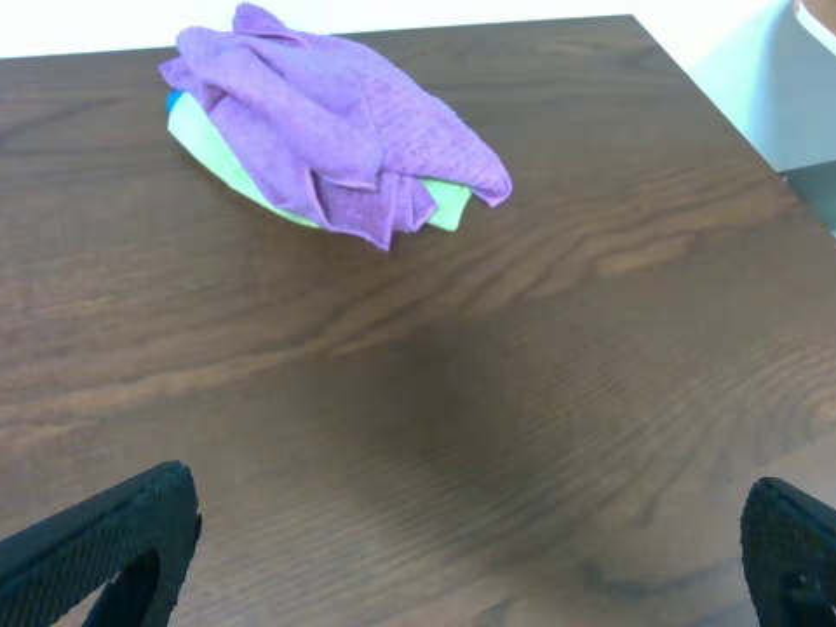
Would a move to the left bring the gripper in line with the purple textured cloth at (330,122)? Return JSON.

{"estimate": true}

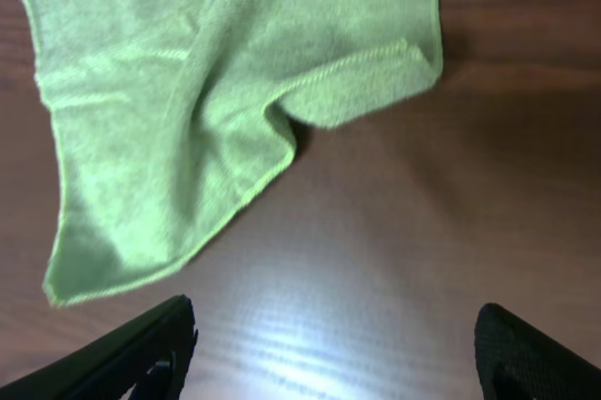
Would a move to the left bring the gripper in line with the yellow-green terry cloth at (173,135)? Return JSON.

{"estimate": true}

